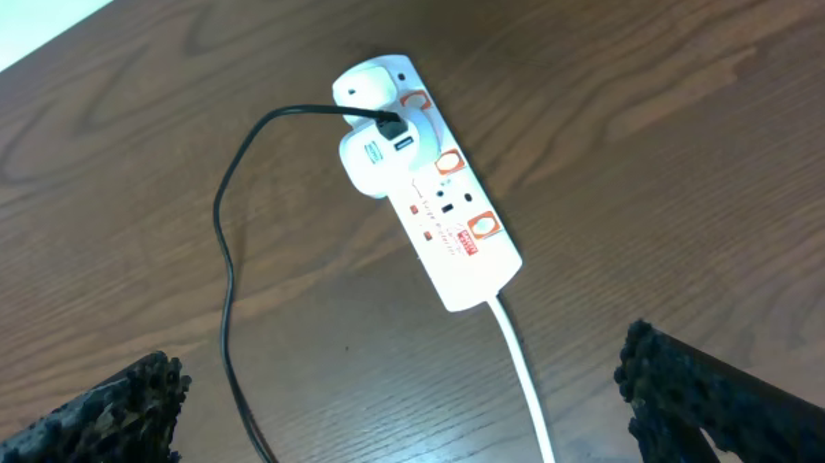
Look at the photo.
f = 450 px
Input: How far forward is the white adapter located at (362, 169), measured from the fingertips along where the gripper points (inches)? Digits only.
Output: 8.9
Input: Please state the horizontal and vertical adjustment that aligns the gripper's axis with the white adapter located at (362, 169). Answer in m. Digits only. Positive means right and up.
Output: -0.015, -0.030
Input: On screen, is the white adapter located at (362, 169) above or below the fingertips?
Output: above
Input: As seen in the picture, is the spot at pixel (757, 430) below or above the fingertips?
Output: below
